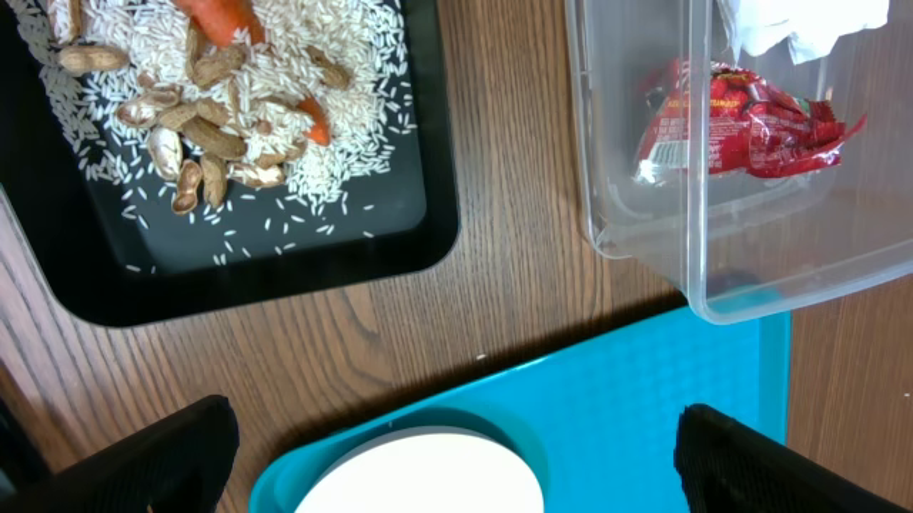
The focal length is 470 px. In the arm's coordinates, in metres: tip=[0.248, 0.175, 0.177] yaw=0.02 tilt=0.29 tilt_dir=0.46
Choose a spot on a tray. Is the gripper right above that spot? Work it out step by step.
Tray: pixel (87, 242)
Spot straight below the gripper: (374, 214)
Offset right in the image ≈ -0.140 m
Offset up in the image ≈ -0.005 m
Image right, in the arm's axes = (cos(yaw), sin(yaw)) = (cos(0.02), sin(0.02)) = (1.000, 0.020)
Image up, in the arm's axes = (-sin(yaw), cos(yaw)) = (-0.020, 1.000)
Move = offset right · image right + offset up · image up = -0.140 · (1.000, 0.020) + (-0.005) · (-0.020, 1.000) = (-0.140, -0.008) m
Goal = tip + move = (0.248, 0.175) + (-0.140, -0.008) = (0.108, 0.167) m
Distance to move = √((-0.140)² + (-0.008)²) = 0.140 m
Lined up (within 0.02 m)? 0.140 ≥ 0.02, so no
